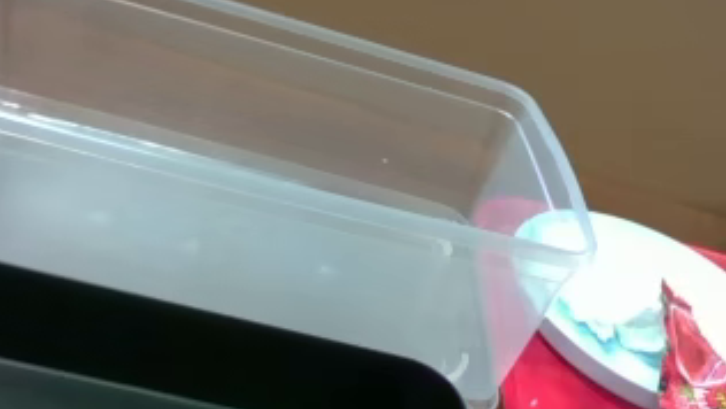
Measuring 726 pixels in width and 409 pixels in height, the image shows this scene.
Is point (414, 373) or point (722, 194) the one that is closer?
point (414, 373)

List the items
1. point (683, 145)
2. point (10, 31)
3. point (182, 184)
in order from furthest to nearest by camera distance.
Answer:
1. point (683, 145)
2. point (10, 31)
3. point (182, 184)

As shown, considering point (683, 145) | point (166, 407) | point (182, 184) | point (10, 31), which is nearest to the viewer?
point (182, 184)

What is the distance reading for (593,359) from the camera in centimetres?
38.2

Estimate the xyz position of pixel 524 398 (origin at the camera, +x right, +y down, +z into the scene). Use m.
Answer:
(0.080, 0.096, 0.362)

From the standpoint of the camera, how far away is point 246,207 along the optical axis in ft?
0.918

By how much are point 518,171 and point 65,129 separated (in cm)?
23.8

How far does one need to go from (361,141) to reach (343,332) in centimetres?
18.1

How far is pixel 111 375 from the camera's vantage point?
311mm

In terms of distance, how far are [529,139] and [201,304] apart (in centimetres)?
20.2

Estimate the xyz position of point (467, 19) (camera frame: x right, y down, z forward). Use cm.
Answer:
(8.3, -14.6, 58.5)

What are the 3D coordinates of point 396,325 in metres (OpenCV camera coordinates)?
(0.015, 0.051, 0.317)

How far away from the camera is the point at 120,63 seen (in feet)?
1.464

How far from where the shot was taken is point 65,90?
1.495 ft

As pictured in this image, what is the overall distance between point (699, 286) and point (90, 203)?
15.43 inches

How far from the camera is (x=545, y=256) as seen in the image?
0.290m

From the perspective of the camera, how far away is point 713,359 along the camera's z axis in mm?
368

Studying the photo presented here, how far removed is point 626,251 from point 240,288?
298mm

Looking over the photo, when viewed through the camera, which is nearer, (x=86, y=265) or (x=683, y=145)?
(x=86, y=265)

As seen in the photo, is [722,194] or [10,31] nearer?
[10,31]

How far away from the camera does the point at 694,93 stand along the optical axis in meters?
0.601

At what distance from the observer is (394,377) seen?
313mm

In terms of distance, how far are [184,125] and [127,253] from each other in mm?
182
